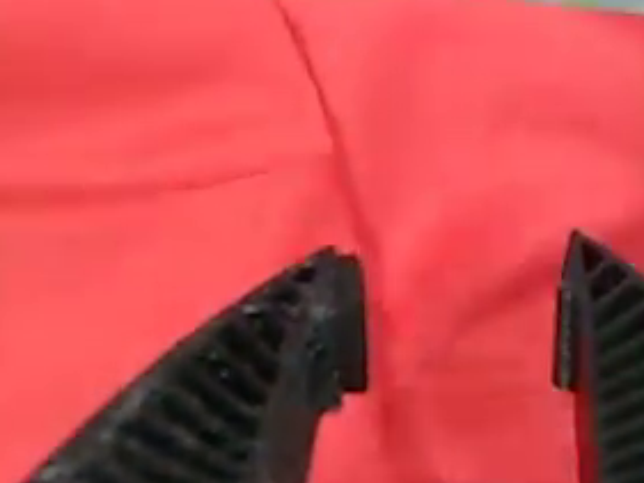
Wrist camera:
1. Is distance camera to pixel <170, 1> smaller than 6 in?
No
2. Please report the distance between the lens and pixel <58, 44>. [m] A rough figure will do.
0.20
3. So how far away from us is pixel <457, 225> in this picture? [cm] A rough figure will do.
21
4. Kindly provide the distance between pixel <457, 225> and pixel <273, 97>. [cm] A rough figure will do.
4
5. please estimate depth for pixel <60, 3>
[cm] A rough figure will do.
20
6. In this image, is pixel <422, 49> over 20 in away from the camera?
No
